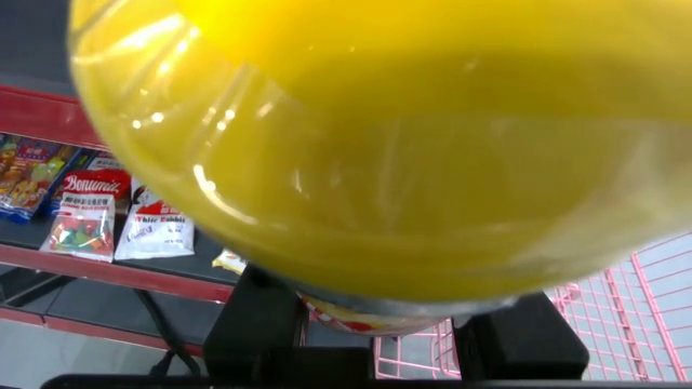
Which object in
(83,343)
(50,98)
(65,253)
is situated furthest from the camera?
(83,343)

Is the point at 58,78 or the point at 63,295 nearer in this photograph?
the point at 58,78

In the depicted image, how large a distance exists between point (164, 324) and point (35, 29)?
2.647 feet

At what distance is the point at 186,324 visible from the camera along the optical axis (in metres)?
0.936

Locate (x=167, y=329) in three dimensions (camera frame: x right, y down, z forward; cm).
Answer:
(-45.9, 34.4, 92.5)

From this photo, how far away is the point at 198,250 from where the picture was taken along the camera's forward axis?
25.23 inches

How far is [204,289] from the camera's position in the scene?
0.626 metres

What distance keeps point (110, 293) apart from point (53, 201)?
1.325 feet

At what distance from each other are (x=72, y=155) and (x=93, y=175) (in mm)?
90

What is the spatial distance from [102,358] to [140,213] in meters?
0.520

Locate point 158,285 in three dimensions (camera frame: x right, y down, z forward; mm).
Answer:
(-330, 159, 635)

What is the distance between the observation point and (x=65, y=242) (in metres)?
0.626

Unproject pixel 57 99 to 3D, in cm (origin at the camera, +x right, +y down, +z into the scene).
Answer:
(-21.5, -7.4, 26.7)

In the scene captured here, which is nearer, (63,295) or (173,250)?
(173,250)

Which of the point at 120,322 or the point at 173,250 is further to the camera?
the point at 120,322

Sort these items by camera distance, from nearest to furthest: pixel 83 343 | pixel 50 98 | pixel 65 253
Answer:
pixel 50 98
pixel 65 253
pixel 83 343

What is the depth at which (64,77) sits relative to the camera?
28.0 cm

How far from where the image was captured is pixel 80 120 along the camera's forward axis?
0.274m

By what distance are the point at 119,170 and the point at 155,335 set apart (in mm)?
469

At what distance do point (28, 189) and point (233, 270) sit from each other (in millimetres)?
415

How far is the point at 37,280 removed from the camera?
93.9 cm

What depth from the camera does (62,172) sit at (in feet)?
2.229

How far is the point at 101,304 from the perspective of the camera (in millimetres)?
946
